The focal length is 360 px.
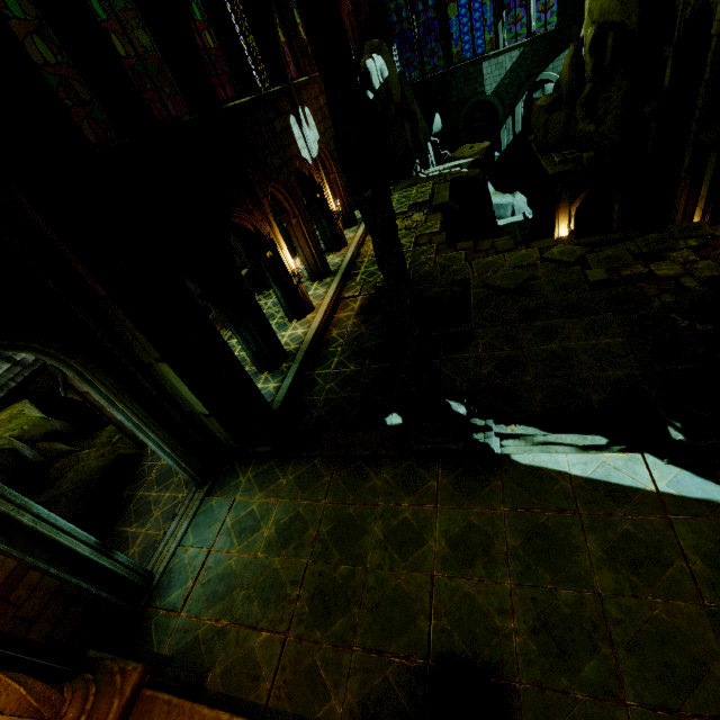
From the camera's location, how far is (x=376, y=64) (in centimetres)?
2344

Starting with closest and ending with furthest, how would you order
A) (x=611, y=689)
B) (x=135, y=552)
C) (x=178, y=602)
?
(x=611, y=689) < (x=178, y=602) < (x=135, y=552)

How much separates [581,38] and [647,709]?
28.2m

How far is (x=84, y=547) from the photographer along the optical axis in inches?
233

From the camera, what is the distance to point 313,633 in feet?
18.1

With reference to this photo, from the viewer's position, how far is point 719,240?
10.6 m

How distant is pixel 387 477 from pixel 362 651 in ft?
9.00

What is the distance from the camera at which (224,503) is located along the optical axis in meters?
7.90

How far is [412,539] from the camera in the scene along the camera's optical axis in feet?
20.0

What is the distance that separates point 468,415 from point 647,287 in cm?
656

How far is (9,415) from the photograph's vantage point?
1294cm

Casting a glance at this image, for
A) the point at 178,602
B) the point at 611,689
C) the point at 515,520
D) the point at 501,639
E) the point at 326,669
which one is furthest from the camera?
the point at 178,602

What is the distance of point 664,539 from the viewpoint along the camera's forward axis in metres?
5.04

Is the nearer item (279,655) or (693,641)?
(693,641)

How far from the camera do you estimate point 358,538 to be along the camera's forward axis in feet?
21.1

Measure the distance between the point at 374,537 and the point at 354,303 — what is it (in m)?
9.88

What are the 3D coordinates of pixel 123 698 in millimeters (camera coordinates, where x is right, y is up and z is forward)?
(-3050, -4354, 4637)

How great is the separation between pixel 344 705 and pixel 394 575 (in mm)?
1681

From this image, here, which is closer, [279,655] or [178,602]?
[279,655]

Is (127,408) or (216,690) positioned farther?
(127,408)

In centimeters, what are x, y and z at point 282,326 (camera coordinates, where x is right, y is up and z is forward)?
(-306, 132, 1430)

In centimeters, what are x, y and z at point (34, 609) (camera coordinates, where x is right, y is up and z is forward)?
(-462, -353, 511)

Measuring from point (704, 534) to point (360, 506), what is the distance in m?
5.11
